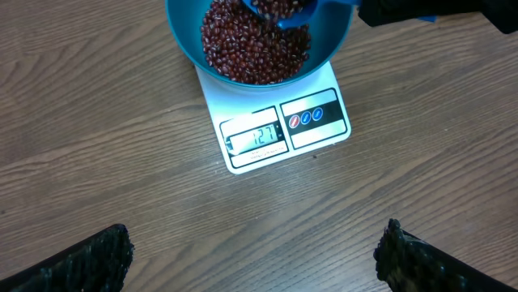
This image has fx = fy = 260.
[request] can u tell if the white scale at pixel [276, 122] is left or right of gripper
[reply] It's right for the white scale at pixel [276, 122].
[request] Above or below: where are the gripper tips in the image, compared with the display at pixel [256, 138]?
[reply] In the image, the gripper tips are below the display at pixel [256, 138].
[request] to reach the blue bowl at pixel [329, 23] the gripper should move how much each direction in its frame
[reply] Shift 72mm right, 68mm up and 226mm forward.
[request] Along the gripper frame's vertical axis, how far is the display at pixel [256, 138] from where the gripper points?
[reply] The gripper should go 52mm down.
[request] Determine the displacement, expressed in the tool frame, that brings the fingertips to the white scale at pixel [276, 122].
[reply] You'd move 19mm right, 36mm down and 214mm forward.
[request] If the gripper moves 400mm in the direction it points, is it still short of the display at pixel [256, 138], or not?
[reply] No
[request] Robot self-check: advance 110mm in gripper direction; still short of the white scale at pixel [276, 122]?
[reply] Yes
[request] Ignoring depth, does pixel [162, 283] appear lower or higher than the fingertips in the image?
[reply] Pixel [162, 283] is lower in the image.
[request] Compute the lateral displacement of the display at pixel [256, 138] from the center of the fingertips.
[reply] Something like 4mm left.
